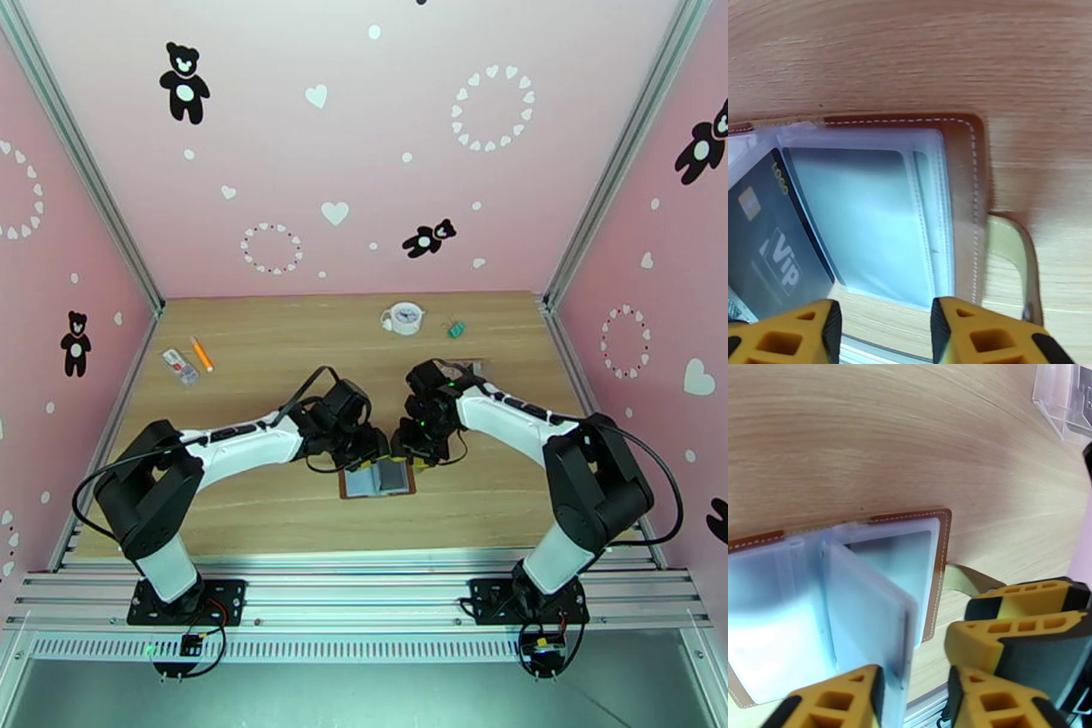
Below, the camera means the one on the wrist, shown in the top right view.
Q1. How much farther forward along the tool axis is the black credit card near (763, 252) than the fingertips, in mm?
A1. Around 27 mm

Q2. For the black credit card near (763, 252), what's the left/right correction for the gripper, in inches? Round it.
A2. 2 in left

